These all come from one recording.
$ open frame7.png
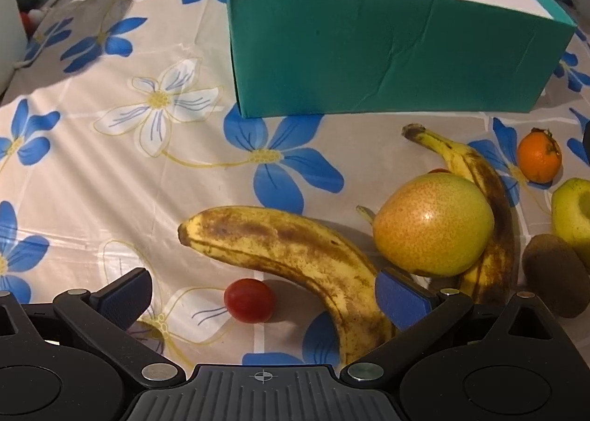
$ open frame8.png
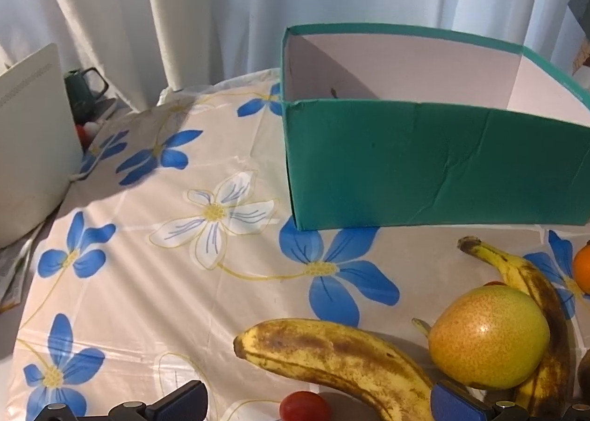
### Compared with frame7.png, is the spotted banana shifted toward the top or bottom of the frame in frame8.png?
Bottom.

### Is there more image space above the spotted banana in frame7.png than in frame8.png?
No.

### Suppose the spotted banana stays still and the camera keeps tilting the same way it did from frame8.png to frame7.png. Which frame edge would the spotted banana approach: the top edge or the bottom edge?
The top edge.

